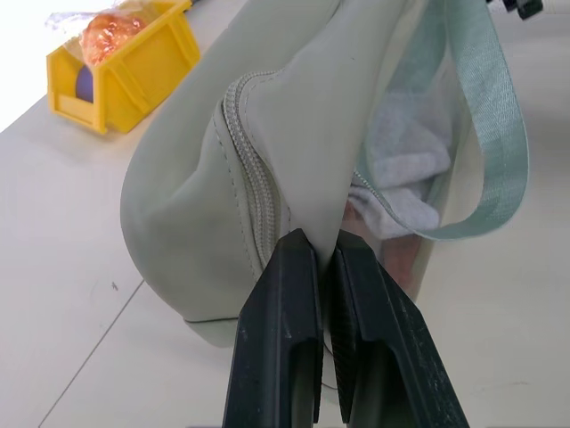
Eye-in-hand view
If I'm looking through this camera, how far away is the surface at (341, 203)?
Answer: 8.4cm
If I'm looking through this camera, how far away is the surface at (140, 180)?
Answer: 11.0cm
If I'm looking through this camera, how far away is the surface at (315, 203)?
Answer: 8.5cm
If I'm looking through this camera, how far away is the surface at (405, 300)?
Answer: 6.7cm
If I'm looking through this camera, how far away is the surface at (359, 391)?
Answer: 6.5cm
If I'm looking through this camera, how far away is the surface at (322, 176)?
Answer: 8.7cm
Tell me the distance from the camera to the surface at (152, 26).
Answer: 37.3cm
